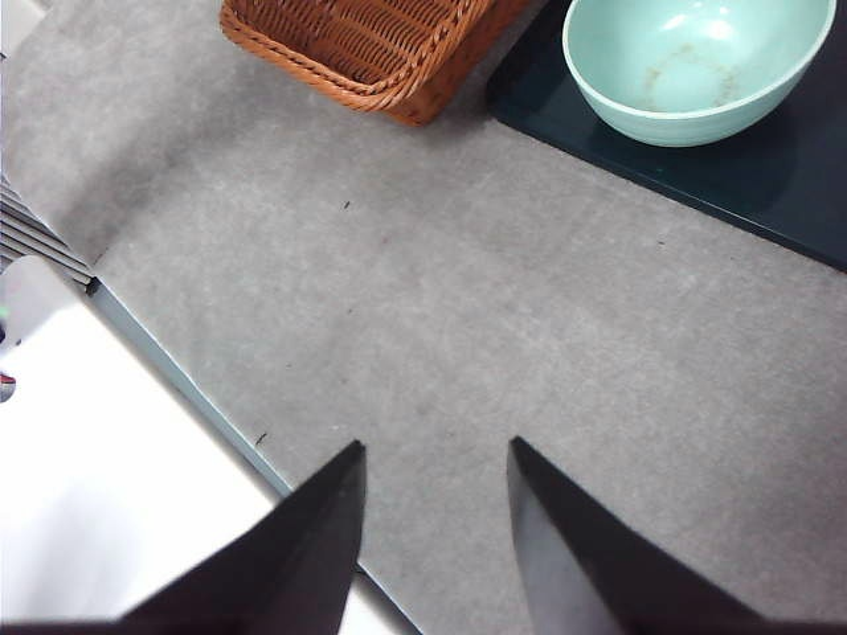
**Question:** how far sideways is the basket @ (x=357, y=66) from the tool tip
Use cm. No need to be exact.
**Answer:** left by 5

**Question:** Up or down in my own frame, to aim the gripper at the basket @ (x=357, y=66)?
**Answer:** up

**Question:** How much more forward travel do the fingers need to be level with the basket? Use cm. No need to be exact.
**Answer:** 36

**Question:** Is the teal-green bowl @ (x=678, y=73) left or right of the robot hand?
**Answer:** right

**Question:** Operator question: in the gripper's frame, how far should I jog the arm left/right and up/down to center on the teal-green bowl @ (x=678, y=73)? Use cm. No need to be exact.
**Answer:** right by 14, up by 8

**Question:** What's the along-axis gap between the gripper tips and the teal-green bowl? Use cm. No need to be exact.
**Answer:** 26

